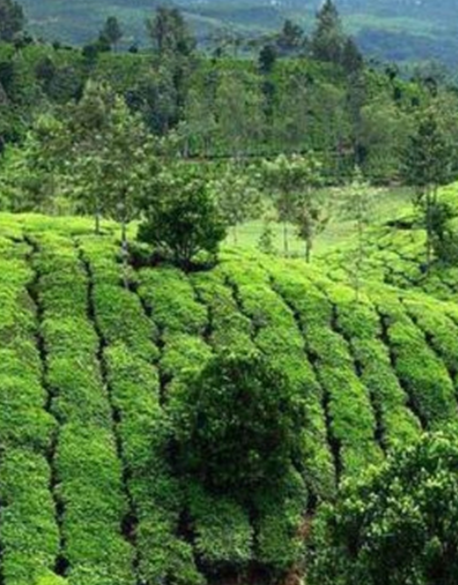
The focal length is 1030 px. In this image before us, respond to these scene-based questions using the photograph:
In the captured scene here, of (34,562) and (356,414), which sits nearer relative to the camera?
(34,562)

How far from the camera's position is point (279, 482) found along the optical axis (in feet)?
153

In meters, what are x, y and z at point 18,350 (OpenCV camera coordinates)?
(-10.15, 2.83, 50.34)

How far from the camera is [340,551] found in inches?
1148

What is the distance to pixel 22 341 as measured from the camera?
51.1 m

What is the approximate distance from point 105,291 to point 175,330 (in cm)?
455

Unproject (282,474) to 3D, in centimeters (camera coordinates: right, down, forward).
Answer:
(246, 827, 4648)

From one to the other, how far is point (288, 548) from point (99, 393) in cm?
1173

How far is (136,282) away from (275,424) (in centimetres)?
1578

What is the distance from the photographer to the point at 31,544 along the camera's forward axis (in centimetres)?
4058

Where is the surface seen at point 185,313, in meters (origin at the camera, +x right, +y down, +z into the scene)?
(-2.35, 1.18, 56.09)

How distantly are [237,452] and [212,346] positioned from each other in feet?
34.6

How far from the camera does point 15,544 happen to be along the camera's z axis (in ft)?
132

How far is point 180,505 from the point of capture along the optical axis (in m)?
44.4

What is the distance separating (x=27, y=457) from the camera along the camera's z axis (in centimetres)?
4442

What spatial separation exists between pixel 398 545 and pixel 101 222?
169ft

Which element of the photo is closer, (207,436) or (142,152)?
(207,436)

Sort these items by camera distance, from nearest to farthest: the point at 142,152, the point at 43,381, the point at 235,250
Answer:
the point at 43,381 → the point at 142,152 → the point at 235,250

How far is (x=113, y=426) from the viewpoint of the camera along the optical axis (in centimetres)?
4741

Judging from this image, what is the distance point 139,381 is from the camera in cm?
5018

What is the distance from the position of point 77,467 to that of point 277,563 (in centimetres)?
946

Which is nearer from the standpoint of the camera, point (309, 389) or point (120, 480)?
point (120, 480)

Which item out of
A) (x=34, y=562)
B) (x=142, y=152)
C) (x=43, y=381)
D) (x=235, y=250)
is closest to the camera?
(x=34, y=562)
